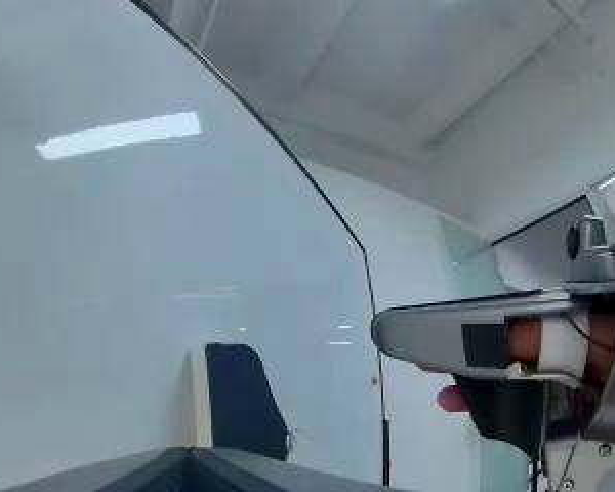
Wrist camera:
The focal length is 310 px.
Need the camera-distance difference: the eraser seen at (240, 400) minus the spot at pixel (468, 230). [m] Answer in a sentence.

I'd say -2.54 m.

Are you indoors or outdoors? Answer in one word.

Indoors

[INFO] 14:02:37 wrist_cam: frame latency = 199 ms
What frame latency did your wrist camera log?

The logged frame latency was 199 ms.

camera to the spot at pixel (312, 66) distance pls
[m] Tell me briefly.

Roughly 2.13 m from the viewpoint.

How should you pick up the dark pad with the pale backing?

Grip it gently but firmly by its sides, and lift it without scraping it against the board.

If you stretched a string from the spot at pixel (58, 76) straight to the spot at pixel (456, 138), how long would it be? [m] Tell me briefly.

~3.18 m

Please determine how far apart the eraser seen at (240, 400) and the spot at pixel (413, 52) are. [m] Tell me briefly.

roughly 2.57 m

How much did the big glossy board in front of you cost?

I can't tell its price from a photo.

